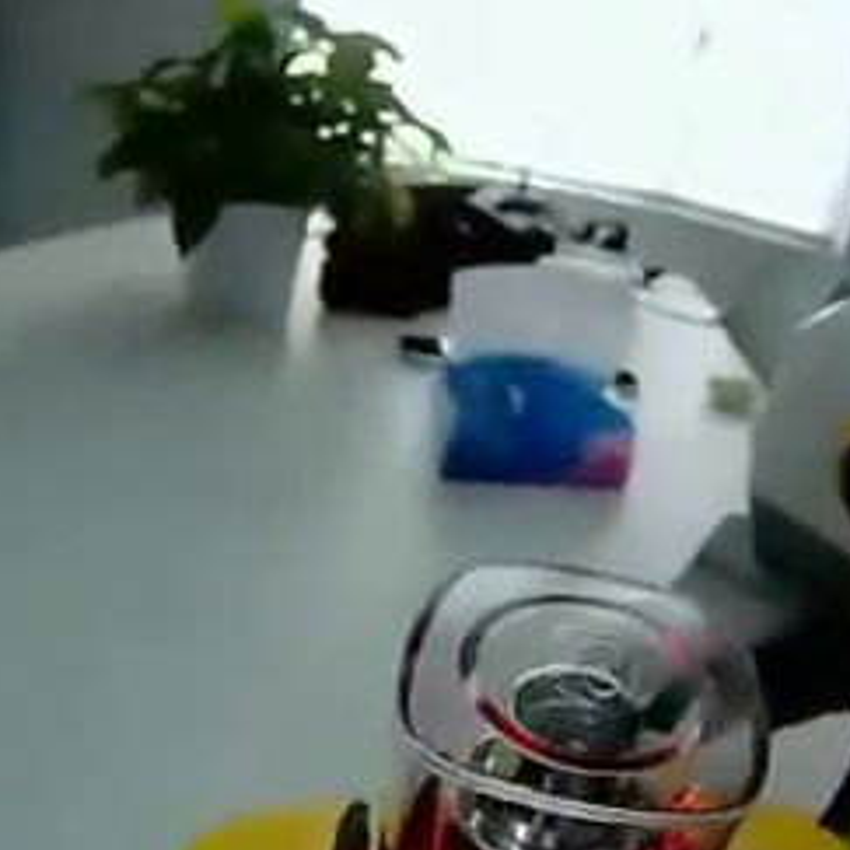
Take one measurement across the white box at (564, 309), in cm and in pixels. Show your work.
Actual span ≈ 12.3 cm
Edges: (453, 296), (630, 317)
Span in the image = √((630 − 453)² + (317 − 296)²) = 178 px
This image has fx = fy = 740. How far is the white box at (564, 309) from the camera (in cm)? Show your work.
Depth = focal length × actual span / span in the image = 740 × 12.3 / 178 = 51.1 cm
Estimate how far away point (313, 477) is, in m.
0.456
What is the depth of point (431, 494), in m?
0.464
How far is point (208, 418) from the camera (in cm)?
50.9
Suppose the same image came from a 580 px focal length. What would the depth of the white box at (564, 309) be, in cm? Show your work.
Depth = focal length × actual span / span in the image = 580 × 12.3 / 178 = 40.1 cm
